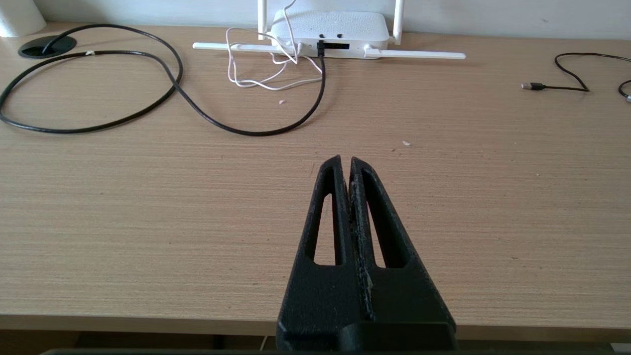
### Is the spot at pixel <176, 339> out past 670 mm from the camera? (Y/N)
N

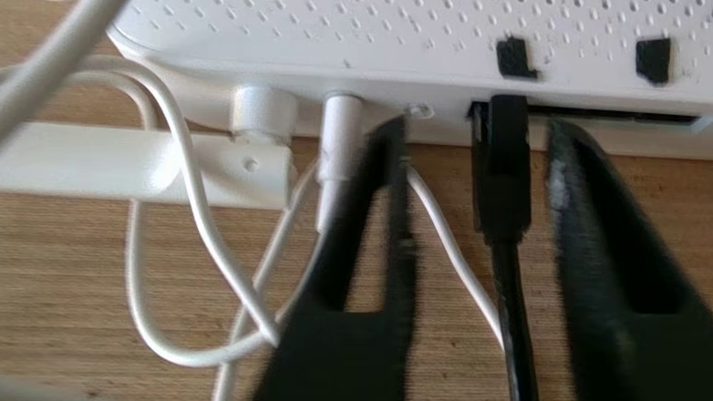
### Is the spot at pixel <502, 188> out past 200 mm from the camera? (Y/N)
N

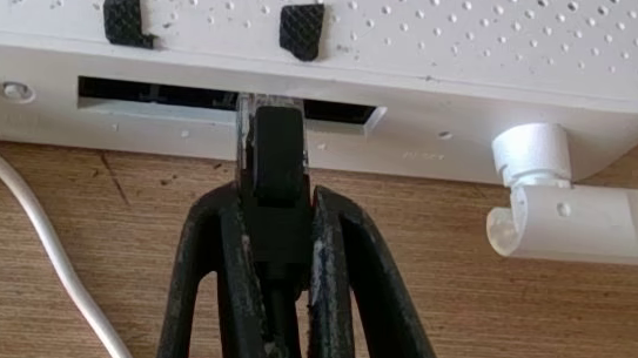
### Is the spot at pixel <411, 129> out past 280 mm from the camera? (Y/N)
N

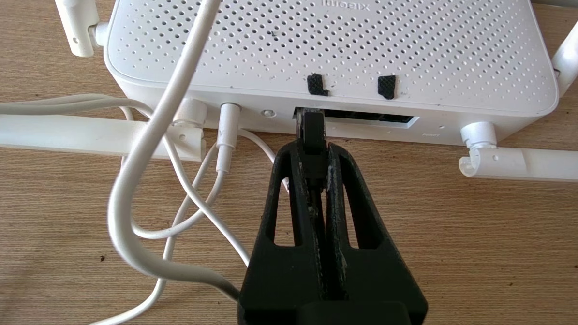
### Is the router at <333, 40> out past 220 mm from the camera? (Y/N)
N

